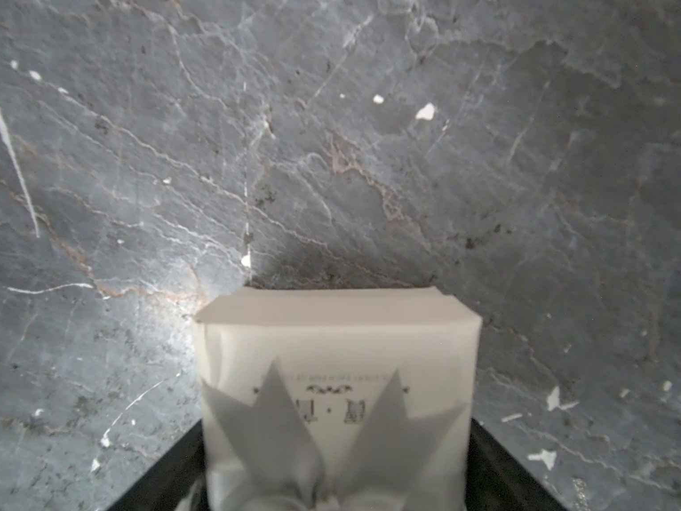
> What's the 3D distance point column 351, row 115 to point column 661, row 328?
0.134 metres.
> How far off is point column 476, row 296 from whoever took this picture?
0.109 metres.
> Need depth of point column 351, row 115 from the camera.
0.099 metres.
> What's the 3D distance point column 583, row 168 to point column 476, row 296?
0.053 metres.
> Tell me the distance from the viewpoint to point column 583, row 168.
0.101 metres.
